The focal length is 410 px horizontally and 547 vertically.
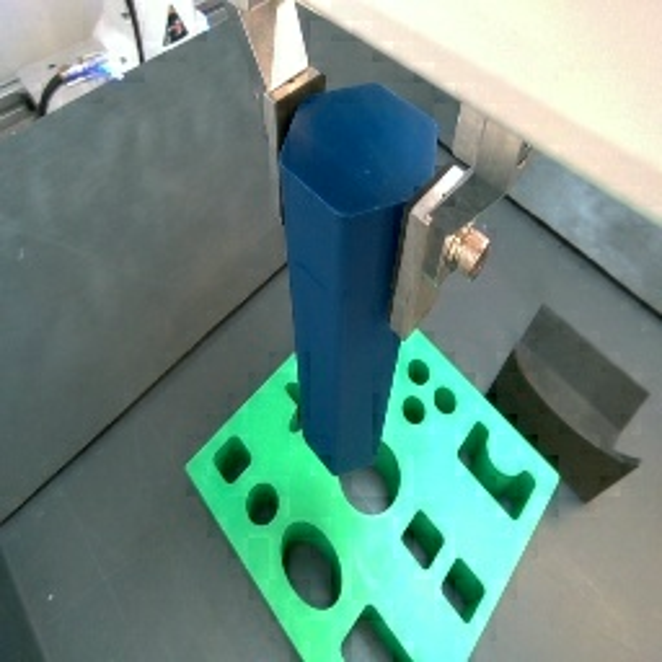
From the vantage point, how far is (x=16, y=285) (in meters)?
0.340

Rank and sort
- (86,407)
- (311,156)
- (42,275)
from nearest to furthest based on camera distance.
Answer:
(311,156) → (42,275) → (86,407)

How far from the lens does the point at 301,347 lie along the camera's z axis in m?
0.187

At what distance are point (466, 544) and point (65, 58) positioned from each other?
744 mm

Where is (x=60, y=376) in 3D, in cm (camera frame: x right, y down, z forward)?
(-24.2, 2.9, 37.1)

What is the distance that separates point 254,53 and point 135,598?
1.137 ft

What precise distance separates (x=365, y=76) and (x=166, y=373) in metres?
0.385

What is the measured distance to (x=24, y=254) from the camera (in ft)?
1.115

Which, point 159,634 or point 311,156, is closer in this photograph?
point 311,156

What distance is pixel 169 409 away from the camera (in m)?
0.419

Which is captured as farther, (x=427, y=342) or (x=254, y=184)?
(x=254, y=184)

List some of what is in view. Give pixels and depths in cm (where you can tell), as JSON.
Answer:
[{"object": "green block", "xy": [270, 508]}, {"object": "fixture", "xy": [577, 394], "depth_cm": 44.2}, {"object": "bar", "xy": [345, 272], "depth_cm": 13.6}]

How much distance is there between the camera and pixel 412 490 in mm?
343

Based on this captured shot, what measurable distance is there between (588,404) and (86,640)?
511 millimetres

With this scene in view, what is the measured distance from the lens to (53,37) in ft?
2.041

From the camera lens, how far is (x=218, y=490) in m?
0.335

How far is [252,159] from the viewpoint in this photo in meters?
0.460

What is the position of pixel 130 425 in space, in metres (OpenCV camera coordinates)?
(-0.196, 0.070, 0.409)
